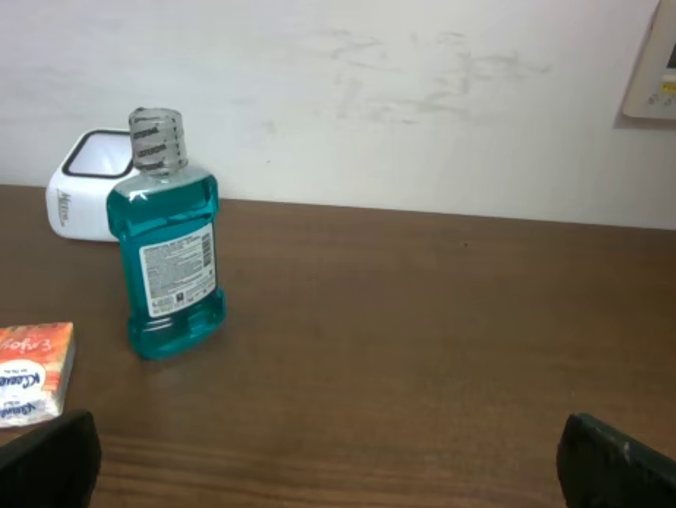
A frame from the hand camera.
The left/right gap between the gripper fingers and the red packet measures 18.8 cm left.
The left/right gap between the gripper fingers and the bottle measures 10.7 cm left.
The gripper's remaining advance to be level with the red packet is 15.0 cm.
The approach depth from the fingertips to the bottle is about 22.0 cm.
